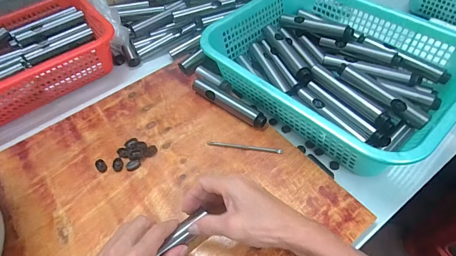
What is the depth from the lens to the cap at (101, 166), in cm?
46.5
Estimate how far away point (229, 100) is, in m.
0.50
